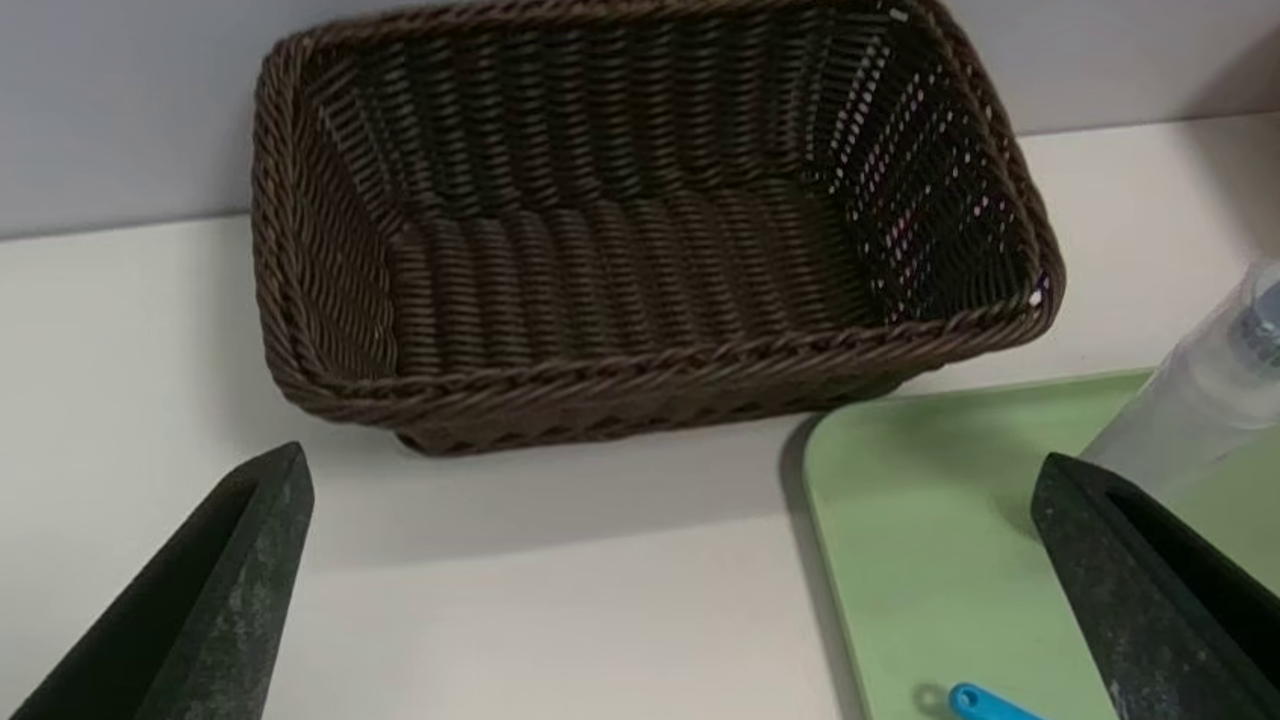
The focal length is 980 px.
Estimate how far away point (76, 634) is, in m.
0.405
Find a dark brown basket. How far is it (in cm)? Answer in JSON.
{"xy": [654, 207], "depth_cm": 49.6}
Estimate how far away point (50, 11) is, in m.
0.400
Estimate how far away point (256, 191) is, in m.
0.374
